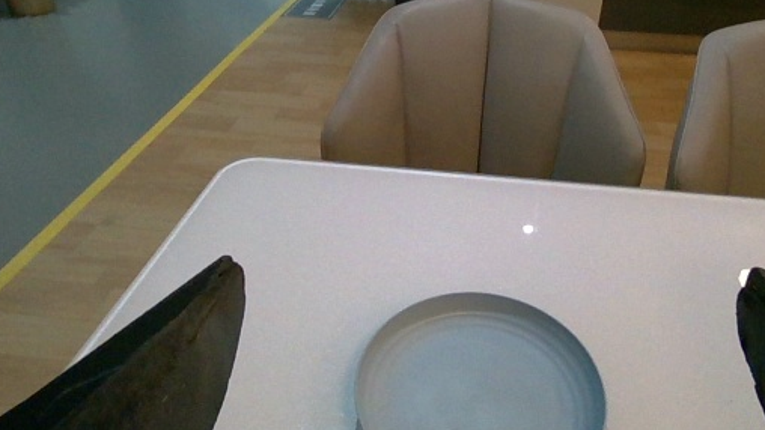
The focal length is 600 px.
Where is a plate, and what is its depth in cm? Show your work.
Pixel: (482, 406)
Opposite edges: (356, 400), (604, 400)
Apparent span = 604 - 356 = 248 px
Physical span ≈ 19.9 cm
Distance from the camera = focal length × physical span / apparent span = 600 × 19.9 / 248 = 48.1 cm
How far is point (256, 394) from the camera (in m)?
0.50
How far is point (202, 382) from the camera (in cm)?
8.5
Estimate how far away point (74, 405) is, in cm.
6.6
